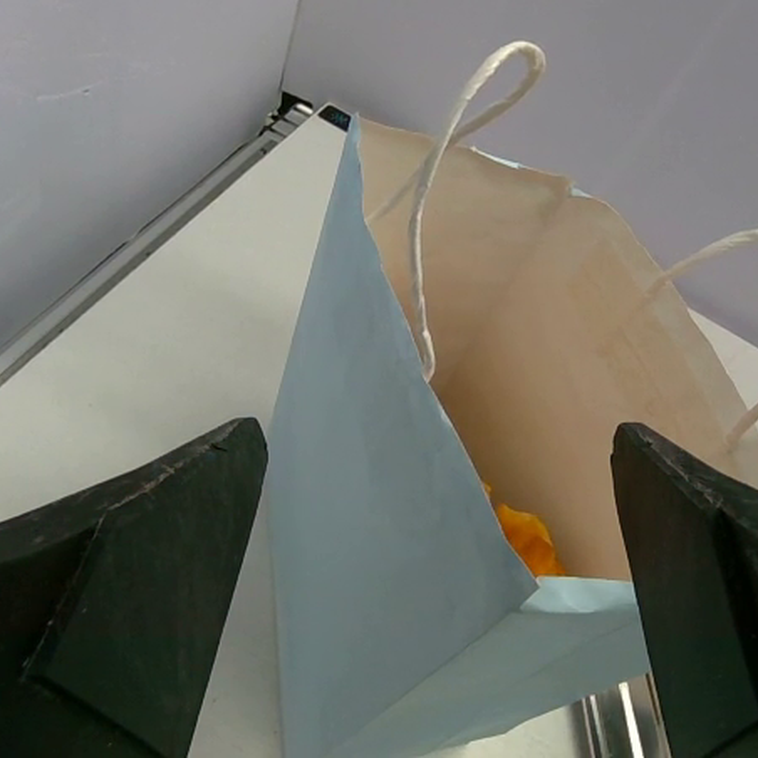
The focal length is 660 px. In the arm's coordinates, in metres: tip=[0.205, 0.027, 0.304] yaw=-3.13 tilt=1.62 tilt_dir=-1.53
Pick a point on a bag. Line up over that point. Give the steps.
Bag: at (550, 379)
Spot straight below the gripper: (222, 730)
Gap right in the picture ≈ 0.106 m
Gap up in the picture ≈ 0.140 m
Picture right, in the arm's axes = (cos(yaw), sin(yaw)) = (cos(-3.13), sin(-3.13)) = (-1.000, -0.012)
Picture up, in the arm's axes = (-sin(yaw), cos(yaw)) = (0.012, -1.000)
Move = gap right × picture right + gap up × picture up = 0.106 × (-1.000, -0.012) + 0.140 × (0.012, -1.000) = (-0.104, -0.141) m
New position = tip + move = (0.205, 0.027) + (-0.104, -0.141) = (0.101, -0.114) m
Length of the move = √((-0.104)² + (-0.141)²) = 0.175 m
Lined up already (within 0.02 m)? 0.175 ≥ 0.02, so no
